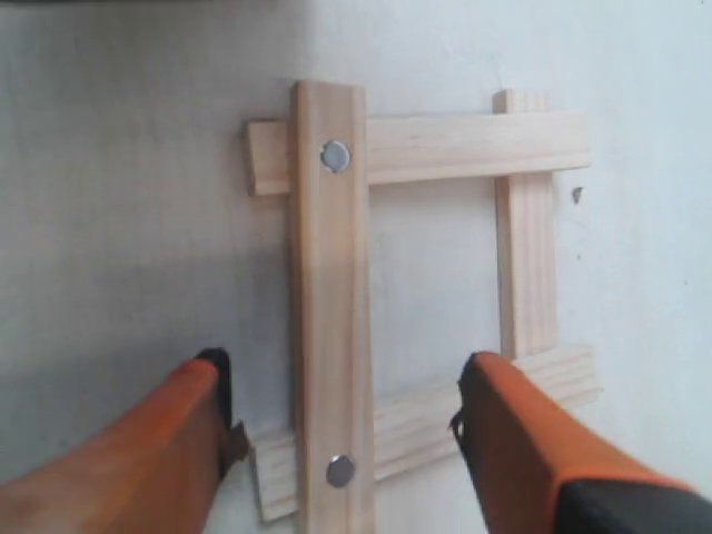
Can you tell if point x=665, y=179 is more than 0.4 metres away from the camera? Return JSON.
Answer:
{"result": false}
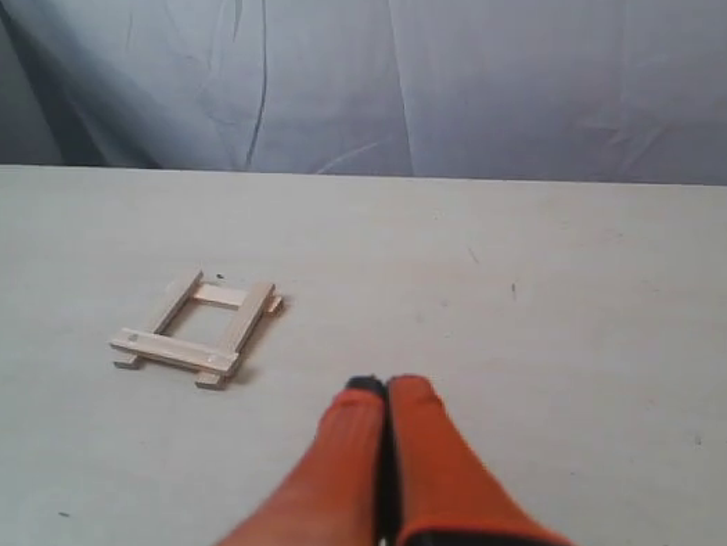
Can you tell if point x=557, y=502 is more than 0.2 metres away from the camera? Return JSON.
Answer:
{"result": true}
